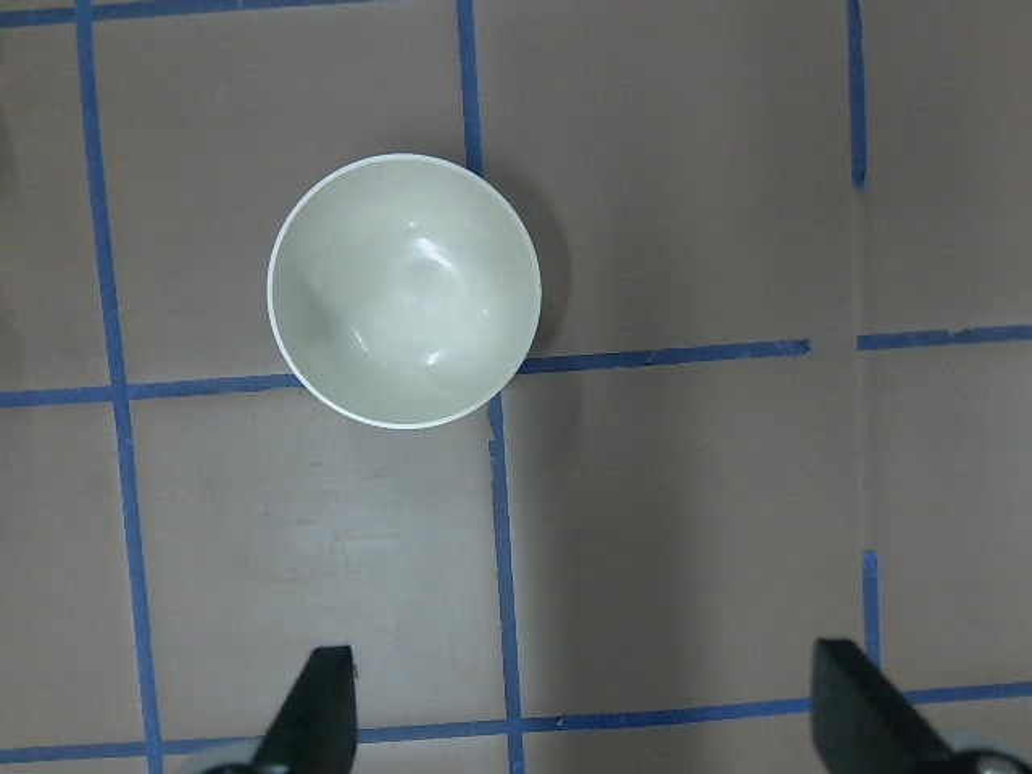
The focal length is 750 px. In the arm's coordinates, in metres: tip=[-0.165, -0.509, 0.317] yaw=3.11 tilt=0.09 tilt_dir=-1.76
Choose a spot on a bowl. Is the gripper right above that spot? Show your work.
Bowl: pixel (403, 289)
Spot straight below the gripper: (537, 465)
Offset right in the picture ~ -0.083 m
Offset up in the picture ~ 0.114 m
Picture right, in the arm's axes = (cos(yaw), sin(yaw)) = (cos(3.11), sin(3.11)) = (-1.000, 0.032)
Picture up, in the arm's axes = (-sin(yaw), cos(yaw)) = (-0.032, -1.000)
Move = offset right * picture right + offset up * picture up = -0.083 * (-1.000, 0.032) + 0.114 * (-0.032, -1.000) = (0.079, -0.117) m
New position = tip + move = (-0.165, -0.509) + (0.079, -0.117) = (-0.086, -0.626) m
Length of the move = sqrt(0.079**2 + (-0.117)**2) = 0.141 m
Lined up (within 0.02 m)? 0.141 >= 0.02, so no
